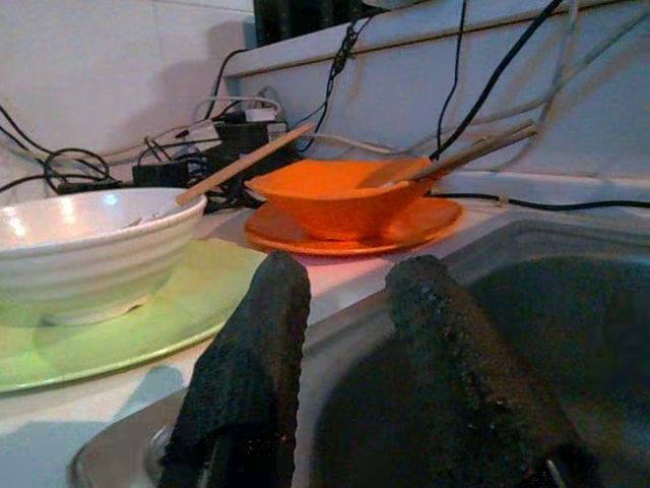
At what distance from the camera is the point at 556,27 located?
37.4cm

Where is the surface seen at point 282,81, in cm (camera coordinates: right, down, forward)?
(-7.3, -27.5, 70.9)

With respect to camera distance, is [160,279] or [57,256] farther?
[160,279]

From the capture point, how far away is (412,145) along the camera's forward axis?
0.520 meters

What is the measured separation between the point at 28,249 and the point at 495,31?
0.442 meters

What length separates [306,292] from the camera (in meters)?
0.094

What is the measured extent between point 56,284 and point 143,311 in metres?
0.056

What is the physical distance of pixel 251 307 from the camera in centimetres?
7.8

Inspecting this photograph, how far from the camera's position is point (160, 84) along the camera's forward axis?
741mm

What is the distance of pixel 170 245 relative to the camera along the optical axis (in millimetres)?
236

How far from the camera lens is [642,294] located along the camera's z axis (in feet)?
1.007

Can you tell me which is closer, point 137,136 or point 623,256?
point 623,256

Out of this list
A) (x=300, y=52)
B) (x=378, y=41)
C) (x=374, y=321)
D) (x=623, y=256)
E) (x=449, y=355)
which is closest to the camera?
(x=449, y=355)

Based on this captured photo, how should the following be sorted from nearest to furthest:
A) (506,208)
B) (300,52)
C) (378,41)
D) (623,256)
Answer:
(623,256)
(506,208)
(378,41)
(300,52)

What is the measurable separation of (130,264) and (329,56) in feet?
1.573

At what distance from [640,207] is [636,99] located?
0.316 ft

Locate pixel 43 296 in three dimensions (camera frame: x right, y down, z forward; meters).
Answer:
(-0.148, 0.029, 0.213)

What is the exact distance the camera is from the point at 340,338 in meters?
0.227

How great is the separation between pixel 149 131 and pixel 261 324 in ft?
2.515

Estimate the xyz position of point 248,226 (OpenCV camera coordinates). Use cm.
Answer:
(-7.7, -1.4, 40.9)

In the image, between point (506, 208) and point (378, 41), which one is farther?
point (378, 41)

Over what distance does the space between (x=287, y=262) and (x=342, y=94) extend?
54.8 cm

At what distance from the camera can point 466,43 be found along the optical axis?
439mm
